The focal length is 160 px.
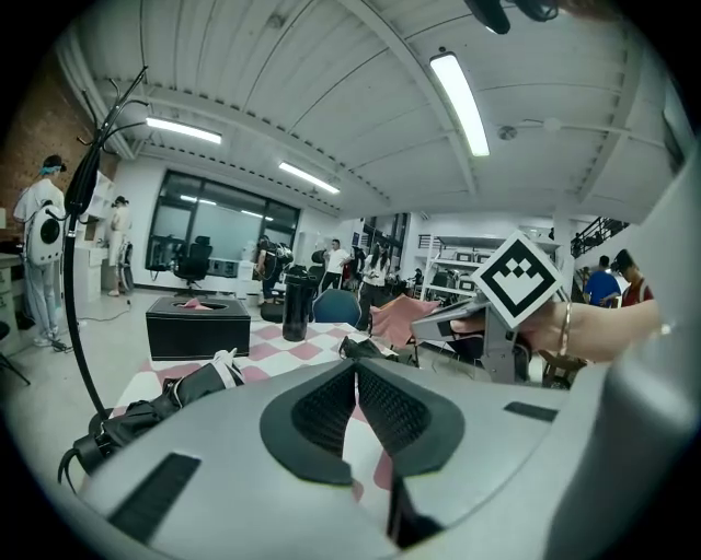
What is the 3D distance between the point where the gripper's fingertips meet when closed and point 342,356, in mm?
322

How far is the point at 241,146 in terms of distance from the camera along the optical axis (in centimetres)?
212.4

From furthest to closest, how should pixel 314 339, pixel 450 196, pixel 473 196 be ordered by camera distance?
pixel 450 196 > pixel 473 196 > pixel 314 339

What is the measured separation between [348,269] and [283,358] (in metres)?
4.986

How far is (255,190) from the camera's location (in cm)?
340.6

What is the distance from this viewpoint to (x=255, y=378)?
0.811ft

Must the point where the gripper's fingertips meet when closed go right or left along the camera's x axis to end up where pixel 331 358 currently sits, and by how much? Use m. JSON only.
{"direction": "left", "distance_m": 0.061}

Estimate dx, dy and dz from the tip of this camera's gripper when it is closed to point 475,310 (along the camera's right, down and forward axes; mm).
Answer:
(128, -18, 47)

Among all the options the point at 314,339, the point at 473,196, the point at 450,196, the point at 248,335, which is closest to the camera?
the point at 248,335

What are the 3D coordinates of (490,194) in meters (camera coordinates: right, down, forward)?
(2.482, -1.523, 2.296)

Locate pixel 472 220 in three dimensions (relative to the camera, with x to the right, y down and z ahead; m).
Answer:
(3.440, -1.662, 4.017)

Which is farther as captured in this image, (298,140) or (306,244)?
(306,244)

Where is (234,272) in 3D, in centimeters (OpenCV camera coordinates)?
(-276.7, -12.2, 342.1)

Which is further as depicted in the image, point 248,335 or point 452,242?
point 452,242

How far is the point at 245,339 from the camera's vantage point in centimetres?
30.4

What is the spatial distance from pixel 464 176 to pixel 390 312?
2.230 metres

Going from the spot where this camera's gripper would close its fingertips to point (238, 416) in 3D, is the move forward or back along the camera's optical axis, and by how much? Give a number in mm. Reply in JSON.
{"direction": "back", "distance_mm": 68}

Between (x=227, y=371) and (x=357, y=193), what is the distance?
4002mm

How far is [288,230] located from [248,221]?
3.584ft

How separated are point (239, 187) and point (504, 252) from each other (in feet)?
15.347

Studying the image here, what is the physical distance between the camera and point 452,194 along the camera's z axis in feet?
8.903

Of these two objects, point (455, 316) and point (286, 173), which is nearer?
point (455, 316)

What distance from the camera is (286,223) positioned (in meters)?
4.219

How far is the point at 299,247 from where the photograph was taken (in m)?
4.106

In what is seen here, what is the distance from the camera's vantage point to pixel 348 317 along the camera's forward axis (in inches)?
58.99

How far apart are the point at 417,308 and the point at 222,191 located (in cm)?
452.4

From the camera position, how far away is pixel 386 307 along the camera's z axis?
1.853 m
